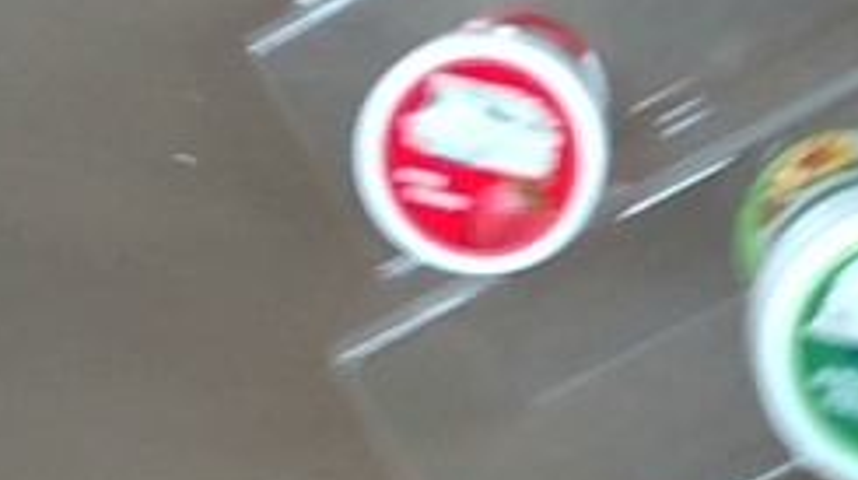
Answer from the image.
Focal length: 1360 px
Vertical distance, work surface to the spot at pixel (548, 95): 17 centimeters
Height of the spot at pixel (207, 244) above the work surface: 0 centimeters
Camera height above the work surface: 46 centimeters
